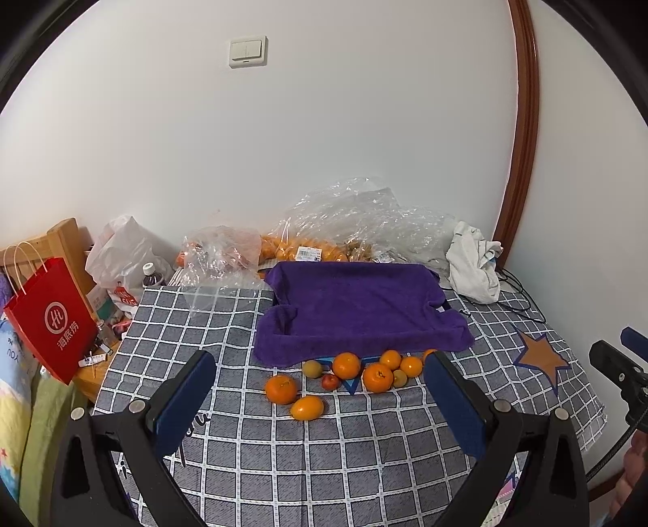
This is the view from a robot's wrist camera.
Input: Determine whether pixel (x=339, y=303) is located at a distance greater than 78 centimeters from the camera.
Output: No
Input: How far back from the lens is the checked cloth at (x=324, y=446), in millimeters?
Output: Close to 249 millimeters.
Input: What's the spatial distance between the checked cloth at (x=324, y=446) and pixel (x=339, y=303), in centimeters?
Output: About 26.8 centimeters, straight-line.
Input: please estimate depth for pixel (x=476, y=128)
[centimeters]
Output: 50.3 centimeters from the camera.
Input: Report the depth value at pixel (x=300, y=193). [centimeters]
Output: 59.9 centimeters or so.
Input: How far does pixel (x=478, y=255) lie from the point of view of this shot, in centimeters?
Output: 48.9 centimeters from the camera.
